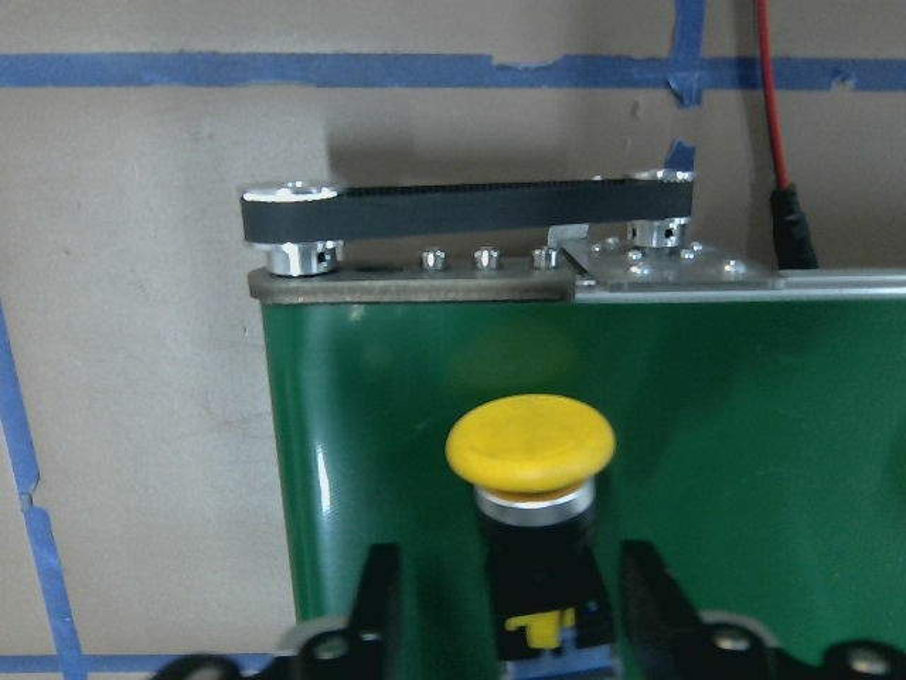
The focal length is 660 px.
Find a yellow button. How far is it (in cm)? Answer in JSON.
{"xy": [524, 442], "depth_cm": 15.3}
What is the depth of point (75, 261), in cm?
22.7
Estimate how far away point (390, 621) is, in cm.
12.9
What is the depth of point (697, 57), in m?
0.211
